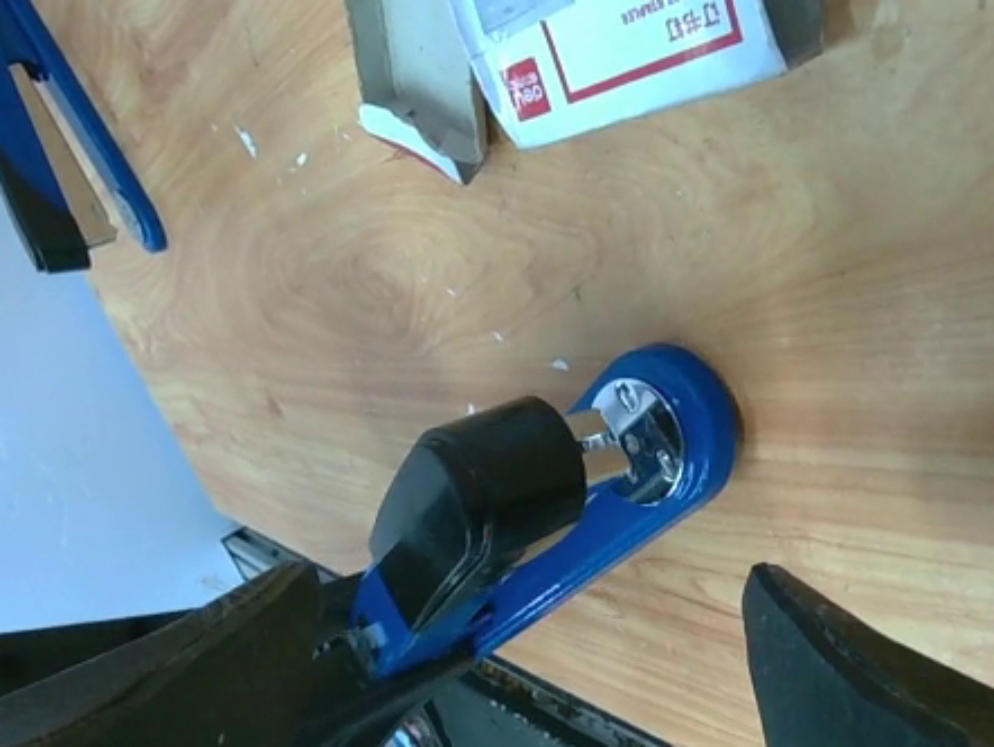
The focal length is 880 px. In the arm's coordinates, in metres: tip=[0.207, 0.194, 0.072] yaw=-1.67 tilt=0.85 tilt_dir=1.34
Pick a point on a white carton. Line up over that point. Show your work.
White carton: pixel (590, 32)
Going straight down, the gripper lands at: (765, 427)
Gap right in the picture ≈ -0.039 m
Gap up in the picture ≈ 0.069 m
Picture right, in the arm's axes = (cos(yaw), sin(yaw)) = (cos(-1.67), sin(-1.67)) = (-0.099, -0.995)
Picture up, in the arm's axes = (-sin(yaw), cos(yaw)) = (0.995, -0.099)
Move = gap right · picture right + gap up · picture up = -0.039 · (-0.099, -0.995) + 0.069 · (0.995, -0.099) = (0.073, 0.032) m
Goal = tip + move = (0.207, 0.194) + (0.073, 0.032) = (0.280, 0.226) m
Length of the move = √(0.073² + 0.032²) = 0.080 m
Lined up before moving (within 0.02 m)? 0.080 ≥ 0.02, so no
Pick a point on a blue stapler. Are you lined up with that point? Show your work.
Blue stapler: pixel (12, 55)
Going straight down, the gripper lands at: (765, 427)
Gap right in the picture ≈ -0.445 m
Gap up in the picture ≈ -0.031 m, ignoring height (the point only appears above the landing spot because of the viewpoint)
Picture right, in the arm's axes = (cos(yaw), sin(yaw)) = (cos(-1.67), sin(-1.67)) = (-0.099, -0.995)
Picture up, in the arm's axes = (-sin(yaw), cos(yaw)) = (0.995, -0.099)
Move = gap right · picture right + gap up · picture up = -0.445 · (-0.099, -0.995) + (-0.031) · (0.995, -0.099) = (0.013, 0.446) m
Goal = tip + move = (0.207, 0.194) + (0.013, 0.446) = (0.220, 0.640) m
Length of the move = √(0.013² + 0.446²) = 0.446 m
Lined up (within 0.02 m)? 0.446 ≥ 0.02, so no
